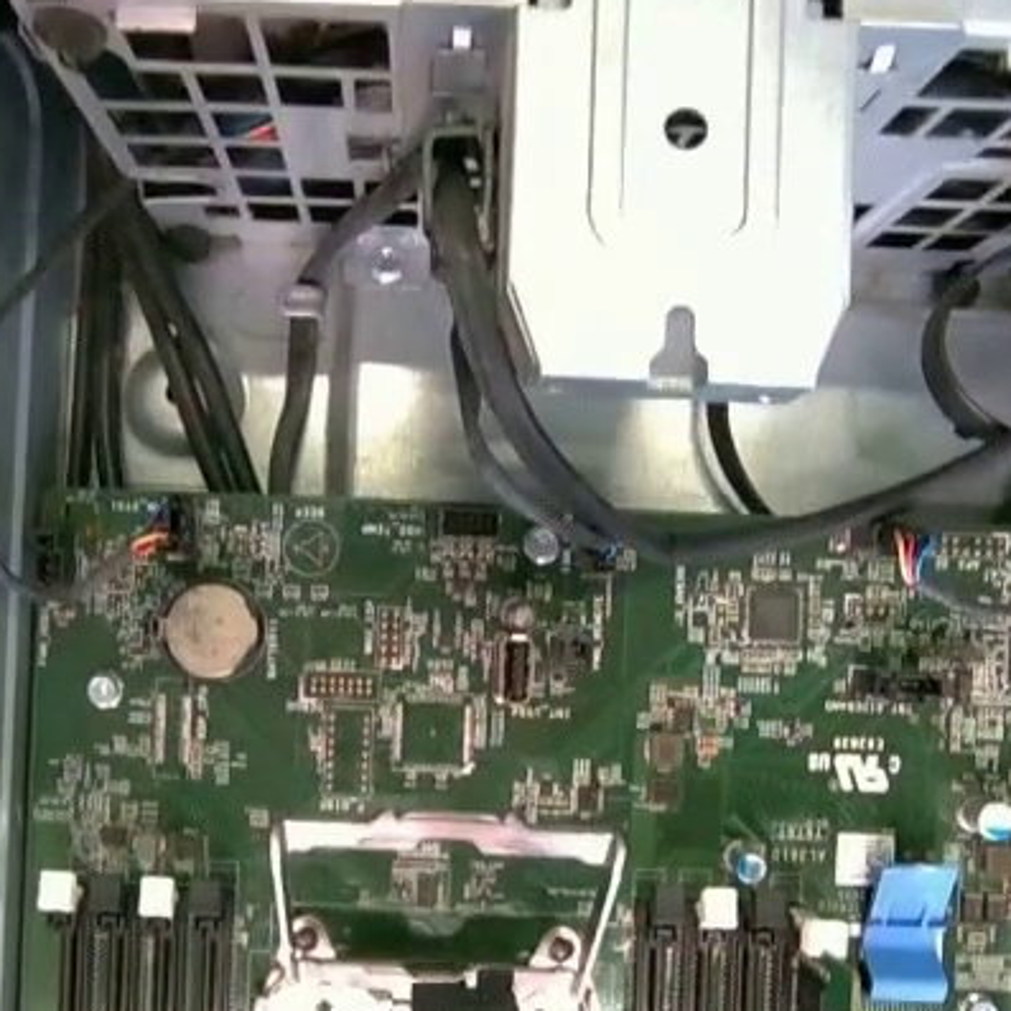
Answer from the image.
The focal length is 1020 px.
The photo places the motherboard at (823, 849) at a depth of 0.221 m.
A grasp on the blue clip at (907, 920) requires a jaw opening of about 0.017 m.
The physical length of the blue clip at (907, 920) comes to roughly 0.030 m.
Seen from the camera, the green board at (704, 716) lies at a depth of 0.222 m.
